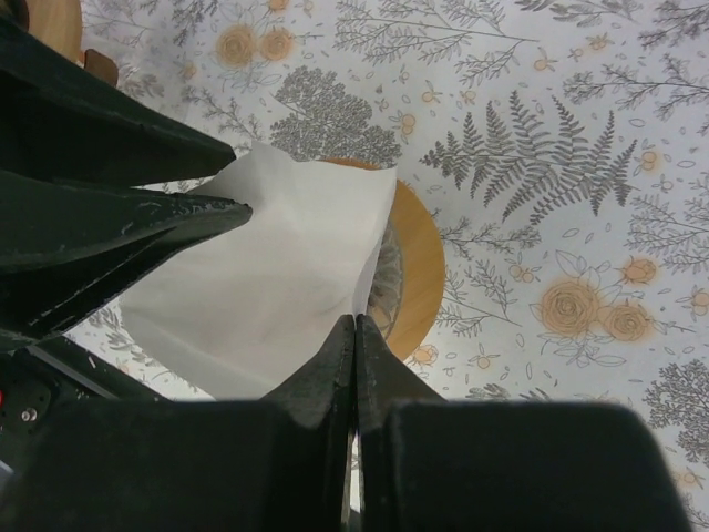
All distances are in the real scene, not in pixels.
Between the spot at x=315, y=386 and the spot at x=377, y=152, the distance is 30.7 centimetres.
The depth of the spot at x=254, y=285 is 17.7 centimetres.
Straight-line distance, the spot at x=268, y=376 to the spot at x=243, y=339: 1.9 centimetres.
